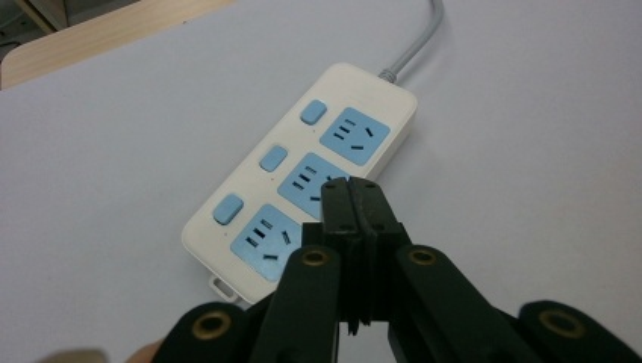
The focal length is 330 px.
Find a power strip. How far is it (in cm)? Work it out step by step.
Location: (338, 136)
Endpoints: (213, 274), (386, 83)
Span in the image = √((386 − 213)² + (274 − 83)²) = 258 px
Physical span ≈ 16.3 cm
Distance from the camera = focal length × physical span ÷ span in the image = 330 × 16.3 ÷ 258 = 20.8 cm
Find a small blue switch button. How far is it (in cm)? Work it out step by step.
Location: (227, 207)
Endpoints: (216, 221), (239, 198)
Span in the image = √((239 − 216)² + (221 − 198)²) = 33 px
Physical span ≈ 1.8 cm
Distance from the camera = focal length × physical span ÷ span in the image = 330 × 1.8 ÷ 33 = 18.0 cm
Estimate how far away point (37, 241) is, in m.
0.229
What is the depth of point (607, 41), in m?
0.269
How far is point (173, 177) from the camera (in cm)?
24.3
